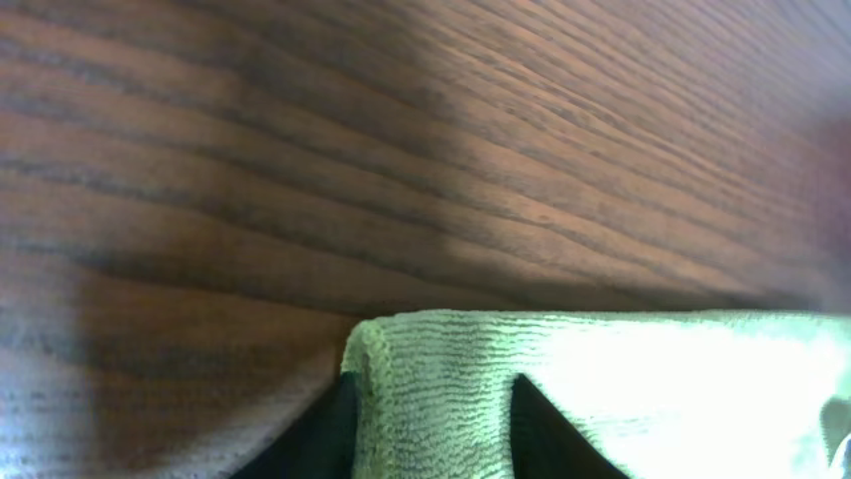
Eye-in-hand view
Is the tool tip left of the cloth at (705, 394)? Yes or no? yes
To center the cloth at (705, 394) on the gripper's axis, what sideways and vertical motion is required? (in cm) right 11 centimetres / down 6 centimetres
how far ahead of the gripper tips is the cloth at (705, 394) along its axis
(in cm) 6 centimetres
